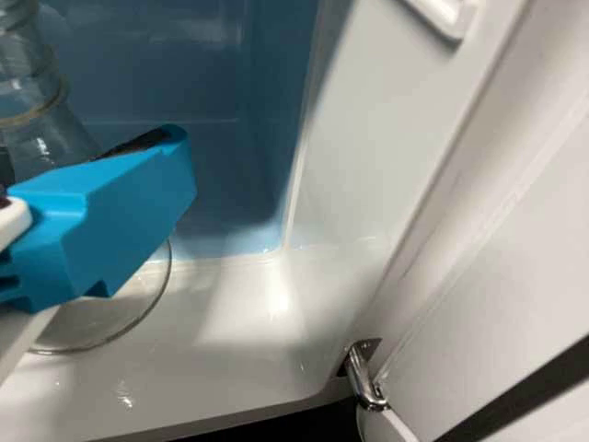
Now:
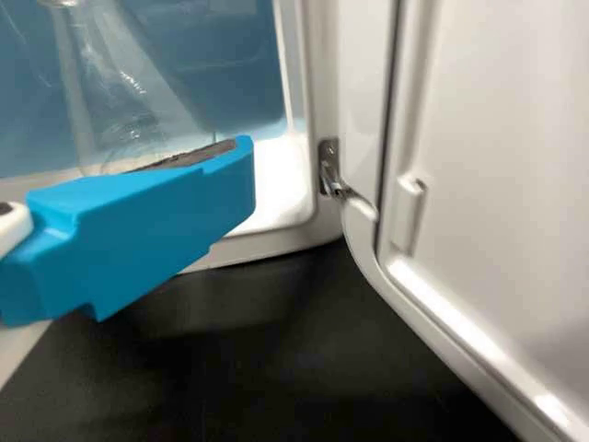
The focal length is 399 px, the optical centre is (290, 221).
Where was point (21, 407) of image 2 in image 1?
out of view
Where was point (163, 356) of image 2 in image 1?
out of view
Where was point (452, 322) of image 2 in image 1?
out of view
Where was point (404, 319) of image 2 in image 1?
out of view
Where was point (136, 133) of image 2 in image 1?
hidden
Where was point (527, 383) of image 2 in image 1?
out of view
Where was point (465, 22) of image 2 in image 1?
out of view
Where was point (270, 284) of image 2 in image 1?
out of view
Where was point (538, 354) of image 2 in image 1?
out of view
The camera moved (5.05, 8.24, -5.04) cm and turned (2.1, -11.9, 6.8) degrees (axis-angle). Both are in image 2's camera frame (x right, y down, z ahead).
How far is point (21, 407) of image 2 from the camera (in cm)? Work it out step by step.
Match in image 1: out of view, so can't triangulate
Depth ~ 19.9 cm
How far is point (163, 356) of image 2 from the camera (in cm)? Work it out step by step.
Match in image 1: out of view, so can't triangulate
Depth ~ 21.0 cm
